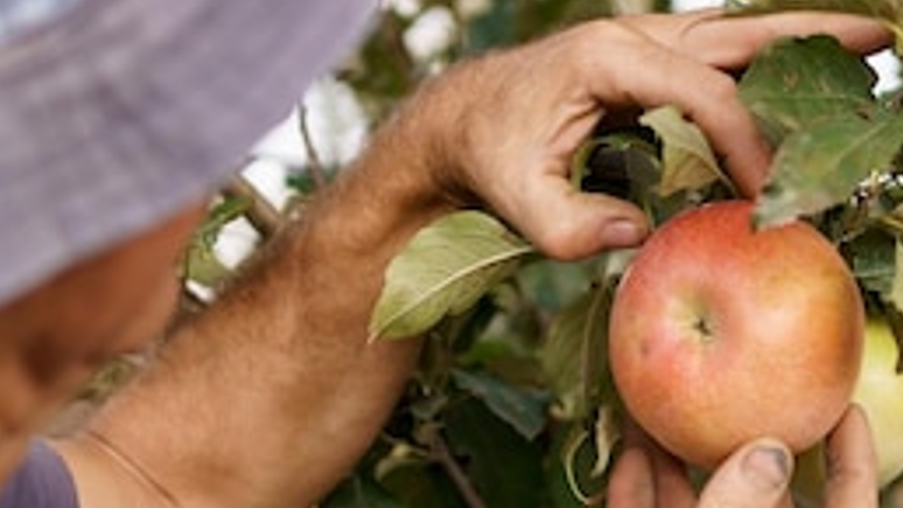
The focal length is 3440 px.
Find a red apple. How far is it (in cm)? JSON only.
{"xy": [736, 334], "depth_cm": 106.8}
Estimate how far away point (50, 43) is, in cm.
81.1
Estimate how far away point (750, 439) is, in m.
1.095
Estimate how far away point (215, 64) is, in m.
0.843
